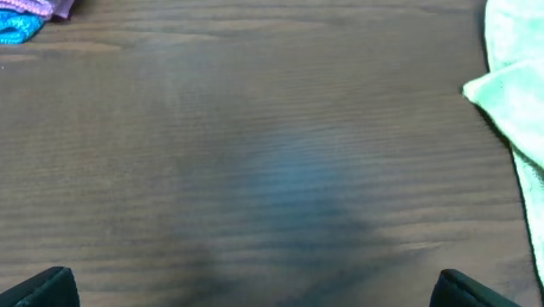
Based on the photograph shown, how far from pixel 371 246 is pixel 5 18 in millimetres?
291

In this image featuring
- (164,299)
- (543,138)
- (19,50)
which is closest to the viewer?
(164,299)

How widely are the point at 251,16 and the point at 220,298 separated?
0.706 feet

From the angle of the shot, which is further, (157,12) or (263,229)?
(157,12)

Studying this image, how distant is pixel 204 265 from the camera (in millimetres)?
192

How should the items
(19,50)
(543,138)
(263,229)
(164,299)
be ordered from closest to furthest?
(164,299) < (263,229) < (543,138) < (19,50)

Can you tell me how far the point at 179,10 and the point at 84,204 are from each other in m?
0.176

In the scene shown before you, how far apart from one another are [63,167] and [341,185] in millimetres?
162

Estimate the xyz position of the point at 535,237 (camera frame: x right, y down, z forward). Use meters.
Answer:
(0.137, 0.044, 0.208)

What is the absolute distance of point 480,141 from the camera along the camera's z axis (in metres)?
0.244

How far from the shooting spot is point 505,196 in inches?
8.75

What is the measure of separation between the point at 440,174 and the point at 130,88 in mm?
204

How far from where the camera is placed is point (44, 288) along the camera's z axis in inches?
3.11

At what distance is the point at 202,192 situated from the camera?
0.707 ft

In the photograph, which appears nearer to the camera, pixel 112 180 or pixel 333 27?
pixel 112 180

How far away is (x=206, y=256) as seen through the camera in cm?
19.5

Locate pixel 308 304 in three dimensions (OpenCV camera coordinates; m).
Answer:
(0.017, 0.071, 0.185)

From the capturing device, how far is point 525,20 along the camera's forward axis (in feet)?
1.003

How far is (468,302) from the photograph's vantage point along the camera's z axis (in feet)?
0.269

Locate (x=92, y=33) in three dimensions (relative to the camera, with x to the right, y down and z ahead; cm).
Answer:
(-13.8, -9.1, 28.6)

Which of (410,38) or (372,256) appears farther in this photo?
(410,38)

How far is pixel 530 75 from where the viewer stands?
27.2cm

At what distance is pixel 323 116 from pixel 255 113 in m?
0.043
